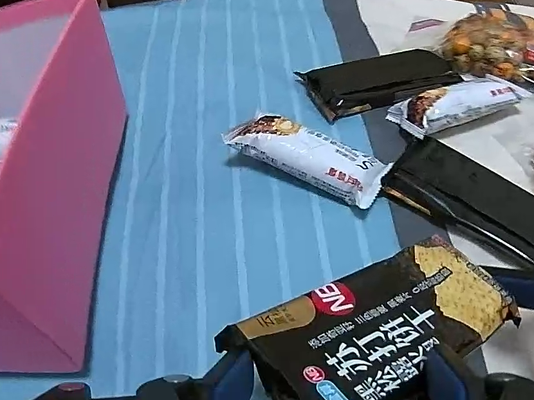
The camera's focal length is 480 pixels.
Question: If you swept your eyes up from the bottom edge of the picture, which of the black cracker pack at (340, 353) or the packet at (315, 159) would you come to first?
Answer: the black cracker pack

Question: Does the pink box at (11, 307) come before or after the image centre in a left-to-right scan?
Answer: before

